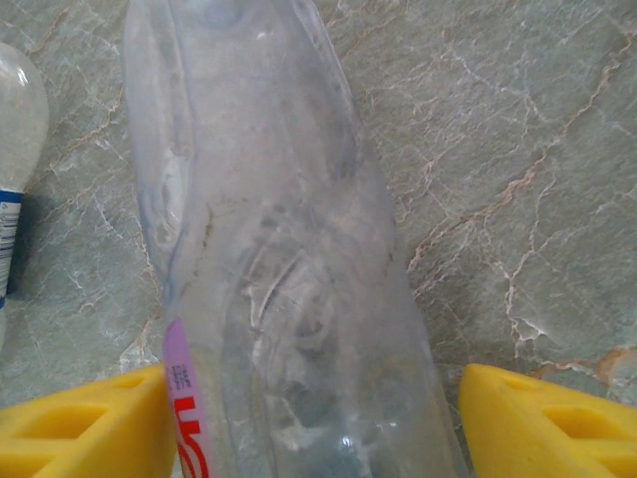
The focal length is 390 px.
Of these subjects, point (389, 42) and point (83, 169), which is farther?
point (83, 169)

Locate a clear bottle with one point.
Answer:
[278,249]

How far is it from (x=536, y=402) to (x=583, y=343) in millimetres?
40

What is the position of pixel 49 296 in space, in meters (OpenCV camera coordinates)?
(-0.098, 0.021, 0.143)

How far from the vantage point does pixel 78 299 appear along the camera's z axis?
0.14 meters

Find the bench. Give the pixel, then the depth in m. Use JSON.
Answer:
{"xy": [518, 148], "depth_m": 0.108}

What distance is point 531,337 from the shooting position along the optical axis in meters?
0.10

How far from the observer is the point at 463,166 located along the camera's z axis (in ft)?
0.36

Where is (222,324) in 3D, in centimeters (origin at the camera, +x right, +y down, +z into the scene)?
(-1.7, 1.5, 7.0)

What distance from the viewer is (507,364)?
102 mm

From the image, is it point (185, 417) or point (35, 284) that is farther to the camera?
point (35, 284)

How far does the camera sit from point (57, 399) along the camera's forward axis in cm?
7.3

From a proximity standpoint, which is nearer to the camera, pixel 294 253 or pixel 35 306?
pixel 294 253

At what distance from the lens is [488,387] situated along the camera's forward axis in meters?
0.08

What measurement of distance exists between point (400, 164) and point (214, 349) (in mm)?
75

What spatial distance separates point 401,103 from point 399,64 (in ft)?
0.04

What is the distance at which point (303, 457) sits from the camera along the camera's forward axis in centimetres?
6.8

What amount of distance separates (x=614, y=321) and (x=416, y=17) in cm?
10.2

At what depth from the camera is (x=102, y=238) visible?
0.14 meters
